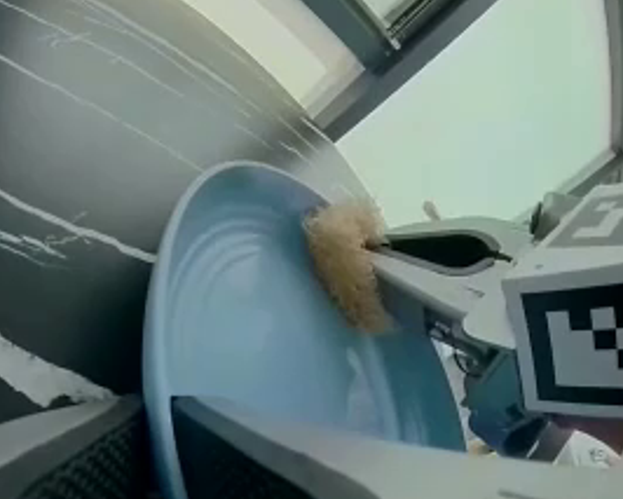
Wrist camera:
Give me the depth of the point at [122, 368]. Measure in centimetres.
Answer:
approx. 10.4 centimetres
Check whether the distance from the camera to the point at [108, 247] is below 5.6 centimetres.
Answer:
no
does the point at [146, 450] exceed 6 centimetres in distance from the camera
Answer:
yes
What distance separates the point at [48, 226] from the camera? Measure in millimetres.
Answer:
approx. 103 millimetres
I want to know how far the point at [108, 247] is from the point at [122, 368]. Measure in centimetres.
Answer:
approx. 5.0 centimetres
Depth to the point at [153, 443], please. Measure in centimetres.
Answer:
approx. 9.6 centimetres
